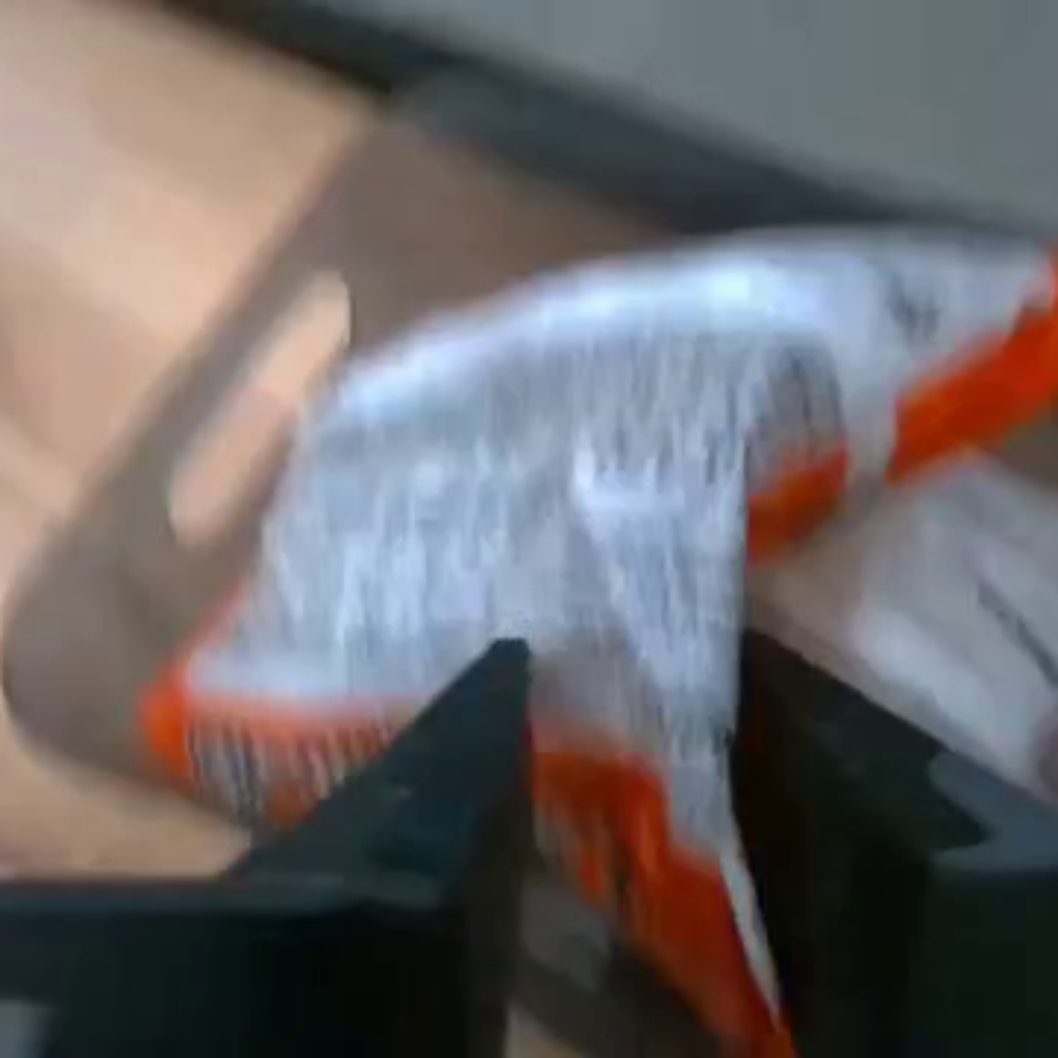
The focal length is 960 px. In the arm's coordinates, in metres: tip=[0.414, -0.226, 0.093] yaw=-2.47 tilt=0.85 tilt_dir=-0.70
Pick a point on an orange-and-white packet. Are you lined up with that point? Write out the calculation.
Orange-and-white packet: at (592, 515)
Where the gripper would land, going straight down: (619, 690)
Offset right in the picture ≈ -0.001 m
Offset up in the picture ≈ 0.017 m
Picture right, in the arm's axes = (cos(yaw), sin(yaw)) = (cos(-2.47), sin(-2.47)) = (-0.783, -0.622)
Picture up, in the arm's axes = (-sin(yaw), cos(yaw)) = (0.622, -0.783)
Move = offset right · picture right + offset up · picture up = -0.001 · (-0.783, -0.622) + 0.017 · (0.622, -0.783) = (0.011, -0.013) m
Goal = tip + move = (0.414, -0.226) + (0.011, -0.013) = (0.425, -0.239) m
Length of the move = √(0.011² + (-0.013)²) = 0.017 m
Lined up (within 0.02 m)? 0.017 < 0.02, so yes
